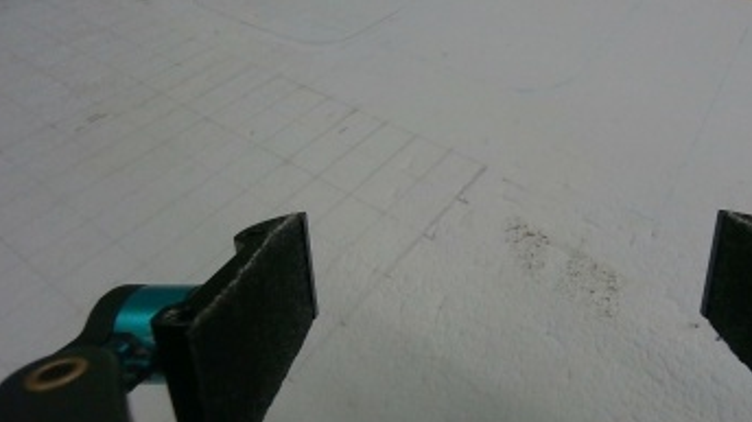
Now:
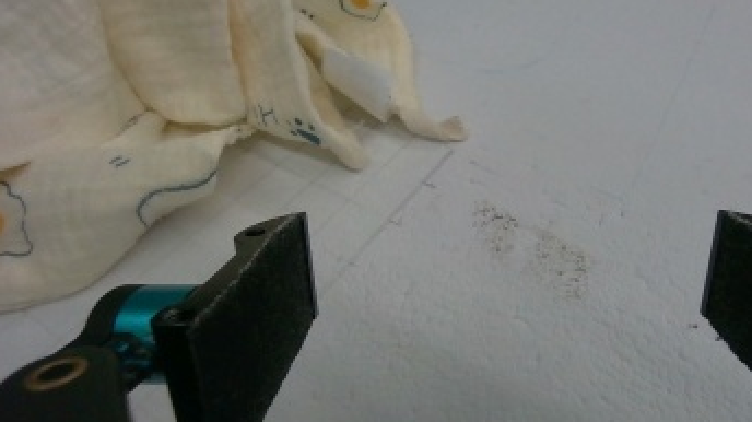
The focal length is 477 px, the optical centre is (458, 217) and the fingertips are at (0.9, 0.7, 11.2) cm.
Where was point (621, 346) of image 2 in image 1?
[653, 367]
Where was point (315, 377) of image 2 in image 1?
[351, 385]
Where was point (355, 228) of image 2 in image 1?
[390, 241]
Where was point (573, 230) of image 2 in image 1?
[605, 249]
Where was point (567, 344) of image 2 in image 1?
[598, 362]
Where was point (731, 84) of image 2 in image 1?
out of view
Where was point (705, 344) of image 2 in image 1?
[737, 368]
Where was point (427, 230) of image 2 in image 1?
[460, 245]
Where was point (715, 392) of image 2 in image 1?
[749, 418]
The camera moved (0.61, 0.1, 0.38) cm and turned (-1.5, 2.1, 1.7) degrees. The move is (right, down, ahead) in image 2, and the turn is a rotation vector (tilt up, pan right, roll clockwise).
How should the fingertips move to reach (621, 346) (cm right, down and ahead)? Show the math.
Match in image 1: (653, 367)
Lens distortion: small
Corrected for the turn = (653, 367) rotated by (1.5, -2.1, -1.7) degrees = (636, 346)
Disparity in x = 636 - 621 = 15 px
Pixels from centre = 636 - 458 = 178 px
Depth = (focal length * move right - pixels from centre * move ahead) / disparity = (477 * 0.61 - 178 * 0.38) / 15 = (290.97 - 67.64) / 15 = 223.33 / 15 = 14.9 cm
Right of the camera = (x - centre x) * depth / focal length = (621 - 458) * 14.9 / 477 = 5.1 cm
Down from the camera = (y - centre y) * depth / focal length = (346 - 217) * 14.9 / 477 = 4.0 cm
From the fingertips = (right, down, depth) - fingertips = (5.1, 4.0, 14.9) - (0.9, 0.7, 11.2) = (4.2, 3.3, 3.7) cm
Would the fingertips close on that exact spot? no
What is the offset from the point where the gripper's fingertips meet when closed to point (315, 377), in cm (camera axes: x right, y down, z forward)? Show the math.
Match in image 1: (351, 385)
Lens distortion: small
Corrected for the turn = (351, 385) rotated by (1.5, -2.1, -1.7) degrees = (338, 376)
Disparity in x = 338 - 315 = 23 px
Pixels from centre = 338 - 458 = -120 px
Depth = (focal length * move right - pixels from centre * move ahead) / disparity = (477 * 0.61 - (-120) * 0.38) / 23 = (290.97 - (-45.6)) / 23 = 336.57 / 23 = 14.6 cm
Right of the camera = (x - centre x) * depth / focal length = (315 - 458) * 14.6 / 477 = -4.4 cm
Down from the camera = (y - centre y) * depth / focal length = (377 - 217) * 14.6 / 477 = 4.9 cm
From the fingertips = (right, down, depth) - fingertips = (-4.4, 4.9, 14.6) - (0.9, 0.7, 11.2) = (-5.3, 4.2, 3.4) cm
Would the fingertips close on that exact spot? no
